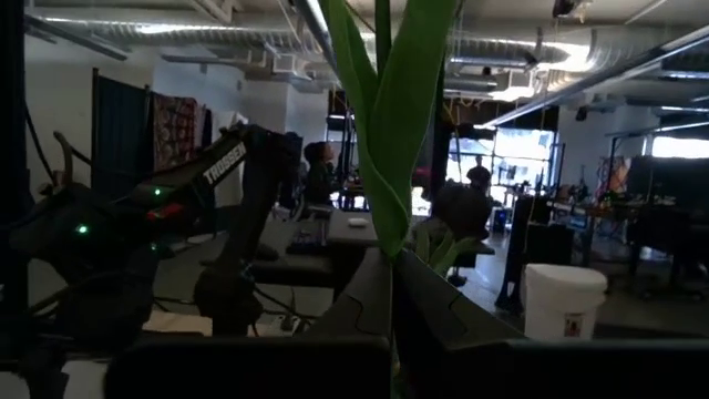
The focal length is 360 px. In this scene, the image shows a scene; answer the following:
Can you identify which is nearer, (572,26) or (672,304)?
(672,304)

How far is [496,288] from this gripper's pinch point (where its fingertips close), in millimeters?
3734

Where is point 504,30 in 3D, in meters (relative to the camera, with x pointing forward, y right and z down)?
(4.040, 1.661, -1.927)

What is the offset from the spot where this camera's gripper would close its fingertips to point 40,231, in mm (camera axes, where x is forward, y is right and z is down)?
(211, -296, 9)

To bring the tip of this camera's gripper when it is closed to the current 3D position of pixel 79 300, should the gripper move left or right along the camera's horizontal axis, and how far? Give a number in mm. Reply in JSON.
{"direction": "left", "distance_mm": 265}

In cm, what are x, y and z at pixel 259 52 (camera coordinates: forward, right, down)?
(500.3, -136.7, -207.0)

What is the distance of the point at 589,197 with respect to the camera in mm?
4687

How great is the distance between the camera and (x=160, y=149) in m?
3.521

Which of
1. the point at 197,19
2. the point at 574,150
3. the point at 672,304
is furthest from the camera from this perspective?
the point at 574,150

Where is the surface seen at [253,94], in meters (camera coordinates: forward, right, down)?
(5.260, -1.532, -1.555)

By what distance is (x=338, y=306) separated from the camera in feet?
0.226

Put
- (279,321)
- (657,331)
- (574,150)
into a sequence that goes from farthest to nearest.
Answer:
(574,150), (657,331), (279,321)

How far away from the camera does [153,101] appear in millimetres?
3424

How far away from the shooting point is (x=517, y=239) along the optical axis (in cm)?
370.6

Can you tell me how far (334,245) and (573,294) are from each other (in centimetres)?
181.5

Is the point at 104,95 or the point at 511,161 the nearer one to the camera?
the point at 104,95

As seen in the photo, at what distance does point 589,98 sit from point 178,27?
5389mm

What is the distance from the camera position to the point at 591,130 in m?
4.773

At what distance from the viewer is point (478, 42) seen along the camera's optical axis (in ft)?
13.897

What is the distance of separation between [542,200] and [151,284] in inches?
194.06

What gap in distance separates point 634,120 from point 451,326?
5875 millimetres

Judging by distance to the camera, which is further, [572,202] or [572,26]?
[572,202]

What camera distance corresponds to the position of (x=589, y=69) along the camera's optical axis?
410.0 centimetres

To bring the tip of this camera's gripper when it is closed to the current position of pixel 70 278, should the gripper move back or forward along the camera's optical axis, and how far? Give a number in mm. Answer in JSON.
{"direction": "forward", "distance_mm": 224}

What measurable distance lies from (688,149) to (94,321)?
5928mm

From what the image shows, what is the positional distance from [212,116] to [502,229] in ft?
13.321

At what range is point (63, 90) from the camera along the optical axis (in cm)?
421.1
